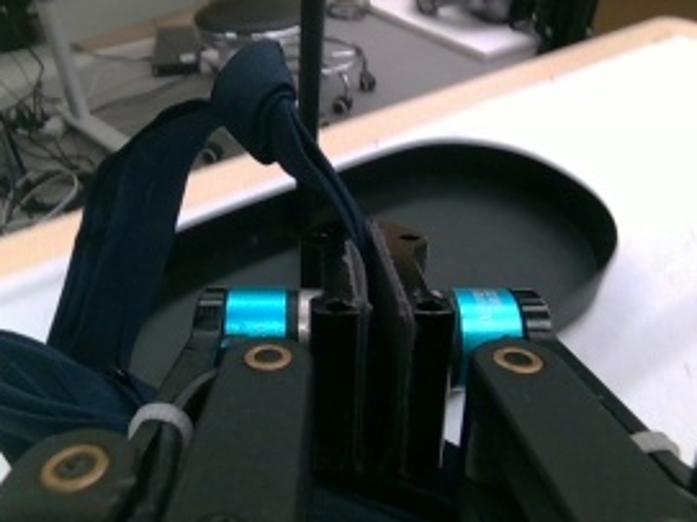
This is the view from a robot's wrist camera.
### What's the length of the vector from the dark blue cloth seen at (145, 245) to the thin black post seen at (312, 63)?
6.4 inches

### How much deeper does the spot at pixel (479, 3) sit in the image than the spot at pixel (320, 42)?
82.8 inches

### Is the spot at pixel (507, 356) farther from the camera than the dark blue cloth seen at (145, 245), or is it the other way around?
The dark blue cloth seen at (145, 245)

### Measured from the camera, is the spot at pixel (132, 16) farther than the spot at pixel (248, 513)? Return a boolean.
True

### Who's closer to the camera, the thin black post seen at (312, 63) or the spot at pixel (510, 14)?
The thin black post seen at (312, 63)

### Could you work out the distance between the spot at pixel (248, 513) and the spot at pixel (320, 42)?
9.6 inches

